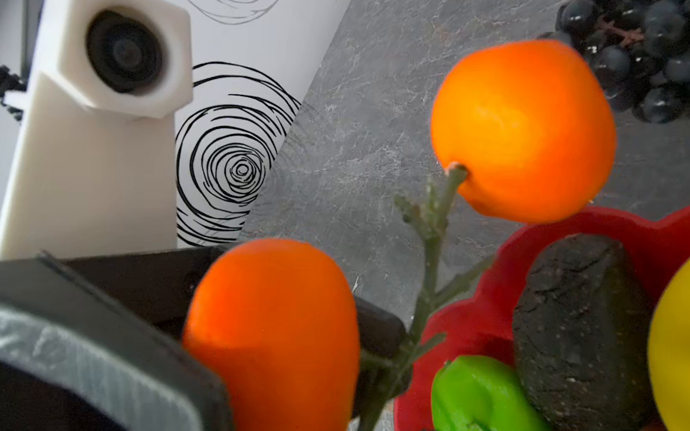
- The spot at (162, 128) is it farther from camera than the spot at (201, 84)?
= Nope.
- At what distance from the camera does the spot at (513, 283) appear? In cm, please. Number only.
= 19.9
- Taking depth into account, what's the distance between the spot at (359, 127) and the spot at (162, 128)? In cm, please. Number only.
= 35.1
